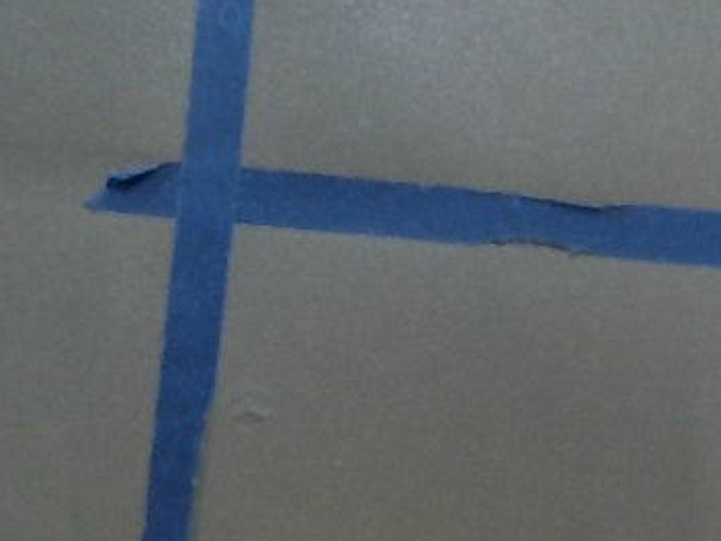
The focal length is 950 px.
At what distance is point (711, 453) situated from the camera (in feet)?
0.551

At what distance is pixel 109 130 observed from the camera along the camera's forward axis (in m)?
0.162

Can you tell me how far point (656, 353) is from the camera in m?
0.169

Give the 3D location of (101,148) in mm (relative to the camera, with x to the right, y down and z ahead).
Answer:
(-45, -21, 161)

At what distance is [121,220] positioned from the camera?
0.527 feet

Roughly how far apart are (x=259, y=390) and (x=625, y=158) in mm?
76

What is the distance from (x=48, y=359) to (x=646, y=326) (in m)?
0.103

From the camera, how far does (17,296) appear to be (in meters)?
0.157

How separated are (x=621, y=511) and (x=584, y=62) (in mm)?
78

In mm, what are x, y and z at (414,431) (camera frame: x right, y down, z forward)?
(9, 28, 162)

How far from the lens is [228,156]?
6.45 inches

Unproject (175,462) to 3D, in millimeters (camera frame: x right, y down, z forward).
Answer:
(-31, 32, 157)

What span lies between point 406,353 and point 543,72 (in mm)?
55

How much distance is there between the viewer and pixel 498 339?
6.53 inches

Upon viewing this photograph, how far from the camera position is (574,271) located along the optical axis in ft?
0.553

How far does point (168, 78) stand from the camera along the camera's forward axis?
0.164 meters

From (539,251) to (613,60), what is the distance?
0.036 metres

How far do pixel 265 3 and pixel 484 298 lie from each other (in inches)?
2.52
